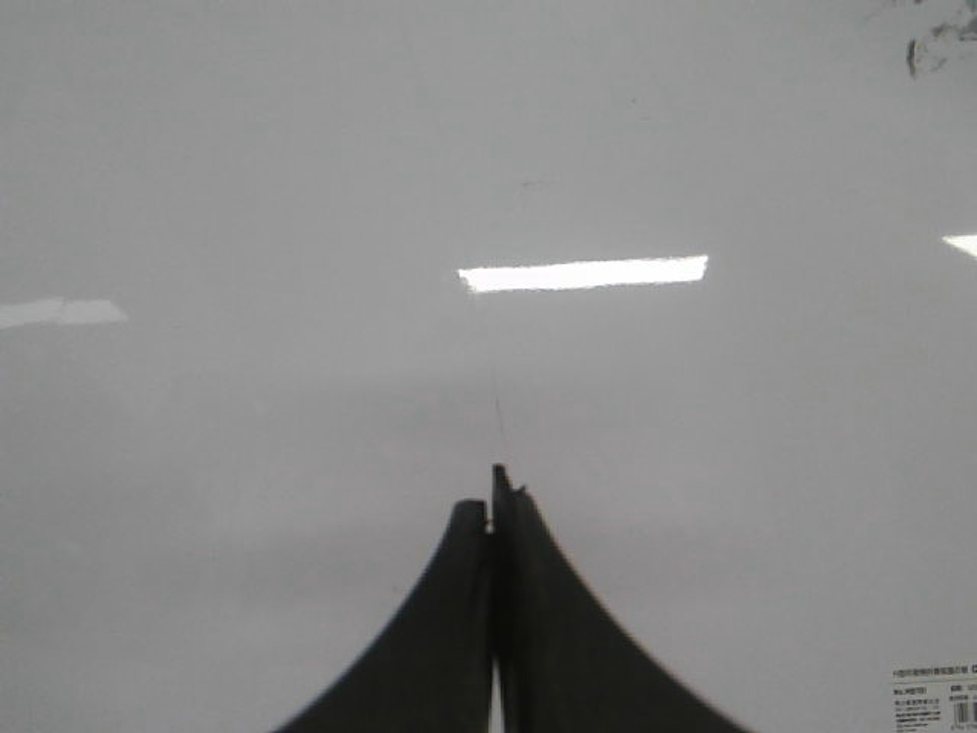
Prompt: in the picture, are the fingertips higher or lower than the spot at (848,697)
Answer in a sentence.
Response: In the picture, the fingertips appear higher than the spot at (848,697).

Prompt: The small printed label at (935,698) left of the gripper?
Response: nope

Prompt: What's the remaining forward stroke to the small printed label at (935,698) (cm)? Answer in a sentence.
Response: The forward distance from the fingertips along the approach axis to the small printed label at (935,698) is 14.7 cm.

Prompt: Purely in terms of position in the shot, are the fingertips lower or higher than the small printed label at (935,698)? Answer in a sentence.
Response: The fingertips are higher in the shot.

